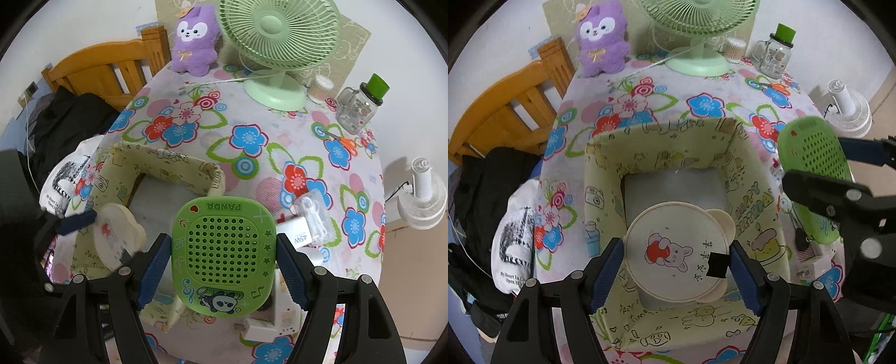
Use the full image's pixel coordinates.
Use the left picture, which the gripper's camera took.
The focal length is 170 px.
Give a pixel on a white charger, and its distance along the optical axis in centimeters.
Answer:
(297, 231), 24.4 centimeters

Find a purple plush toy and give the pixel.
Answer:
[194, 36]

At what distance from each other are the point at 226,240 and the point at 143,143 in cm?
29.5

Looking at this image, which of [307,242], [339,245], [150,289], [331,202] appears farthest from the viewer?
[331,202]

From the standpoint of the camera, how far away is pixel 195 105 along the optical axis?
1.177 feet

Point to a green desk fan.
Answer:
[279,30]

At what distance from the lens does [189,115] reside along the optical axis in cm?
34.8

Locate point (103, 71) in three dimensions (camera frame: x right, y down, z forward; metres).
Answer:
(-0.520, -0.527, 0.476)

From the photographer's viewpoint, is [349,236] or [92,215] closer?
[92,215]

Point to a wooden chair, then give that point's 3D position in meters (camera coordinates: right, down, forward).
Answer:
(109, 72), at (-0.489, -0.517, 0.489)

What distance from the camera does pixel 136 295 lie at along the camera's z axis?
6.1cm

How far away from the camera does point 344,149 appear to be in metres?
0.340

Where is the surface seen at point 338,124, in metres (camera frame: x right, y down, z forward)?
(0.316, -0.183, 0.369)

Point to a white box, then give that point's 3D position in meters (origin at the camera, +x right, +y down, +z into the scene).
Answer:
[268, 325], at (0.069, 0.201, 0.195)

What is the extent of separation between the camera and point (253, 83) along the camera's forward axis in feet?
1.207

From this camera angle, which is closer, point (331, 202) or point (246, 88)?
point (331, 202)

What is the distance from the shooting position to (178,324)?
20.9 centimetres

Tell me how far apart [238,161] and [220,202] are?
208mm

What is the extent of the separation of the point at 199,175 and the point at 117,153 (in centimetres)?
12.0

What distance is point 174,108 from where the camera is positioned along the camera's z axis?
13.91 inches

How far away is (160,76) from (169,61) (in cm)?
10.6

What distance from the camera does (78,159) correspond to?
1.448 feet

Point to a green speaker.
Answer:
(222,255)
